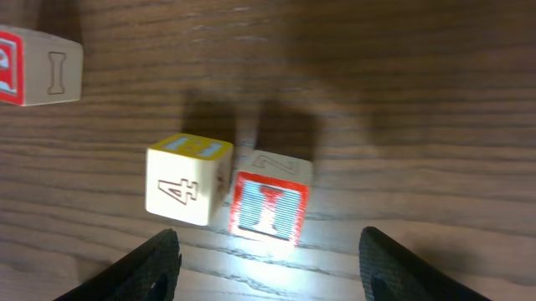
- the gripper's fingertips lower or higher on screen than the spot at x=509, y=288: higher
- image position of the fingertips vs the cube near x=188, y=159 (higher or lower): lower
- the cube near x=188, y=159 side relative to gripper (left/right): left
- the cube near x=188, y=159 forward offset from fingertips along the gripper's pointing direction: 1.0 in
